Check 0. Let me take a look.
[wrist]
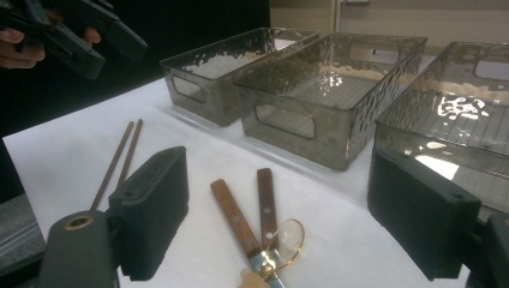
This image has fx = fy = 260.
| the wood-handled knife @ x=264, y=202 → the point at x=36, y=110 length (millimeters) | 1163 |
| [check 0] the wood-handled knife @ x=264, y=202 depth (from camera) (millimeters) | 248 |
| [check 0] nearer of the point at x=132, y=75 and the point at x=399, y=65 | point at x=399, y=65 |
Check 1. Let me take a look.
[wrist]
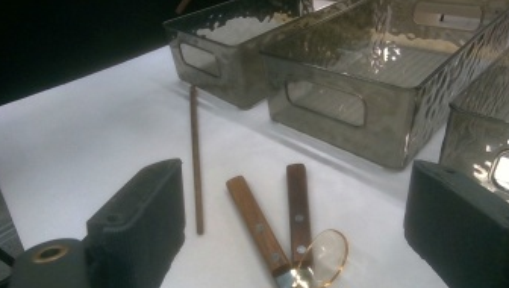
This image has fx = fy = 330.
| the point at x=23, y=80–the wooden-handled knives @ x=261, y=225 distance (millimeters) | 1149 |
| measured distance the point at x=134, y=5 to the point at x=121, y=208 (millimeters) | 1187 |
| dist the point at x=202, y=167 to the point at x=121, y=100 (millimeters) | 205 |
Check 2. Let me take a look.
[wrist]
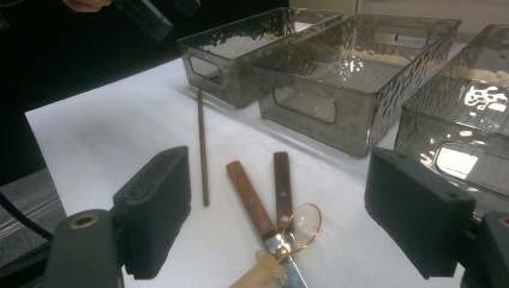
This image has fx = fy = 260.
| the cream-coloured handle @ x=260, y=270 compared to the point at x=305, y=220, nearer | cream-coloured handle @ x=260, y=270 |
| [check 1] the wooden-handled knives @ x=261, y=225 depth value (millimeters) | 232 |
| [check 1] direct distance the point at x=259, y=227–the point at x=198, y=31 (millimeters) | 335 |
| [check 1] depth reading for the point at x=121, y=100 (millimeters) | 447 |
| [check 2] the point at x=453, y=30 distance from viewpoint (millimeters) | 341 |
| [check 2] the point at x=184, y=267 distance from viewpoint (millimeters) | 201 |
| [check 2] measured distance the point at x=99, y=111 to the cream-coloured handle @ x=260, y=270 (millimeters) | 390 |
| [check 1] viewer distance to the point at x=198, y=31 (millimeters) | 471 |
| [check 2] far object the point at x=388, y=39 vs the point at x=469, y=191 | point at x=388, y=39 |
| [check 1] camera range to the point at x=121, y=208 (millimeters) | 71 |
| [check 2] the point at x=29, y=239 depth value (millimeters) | 1022 |
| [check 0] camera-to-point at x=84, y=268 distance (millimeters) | 47 |
